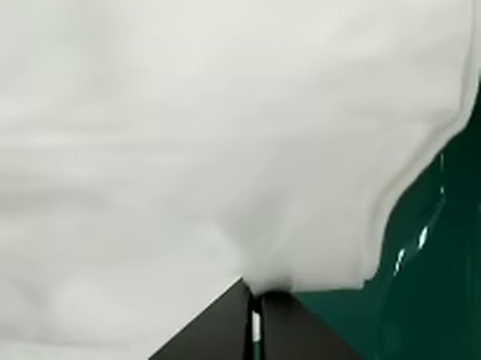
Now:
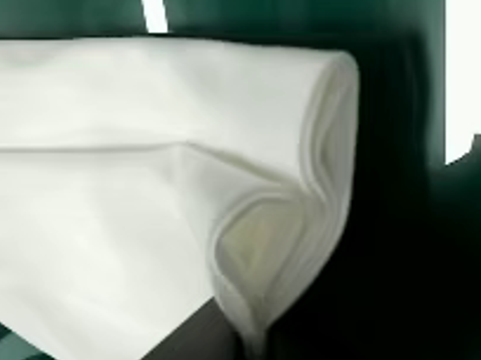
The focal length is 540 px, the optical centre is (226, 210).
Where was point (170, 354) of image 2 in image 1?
on the gripper
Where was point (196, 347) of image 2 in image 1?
on the gripper
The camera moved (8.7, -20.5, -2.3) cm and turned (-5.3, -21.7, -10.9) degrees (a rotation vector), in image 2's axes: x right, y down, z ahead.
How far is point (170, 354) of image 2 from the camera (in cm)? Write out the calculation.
In image 1: it moves with the camera, so can't triangulate
Depth by eye ~ 11.2 cm
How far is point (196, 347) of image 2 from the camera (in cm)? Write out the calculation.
In image 1: it moves with the camera, so can't triangulate
Depth by eye ~ 11.6 cm
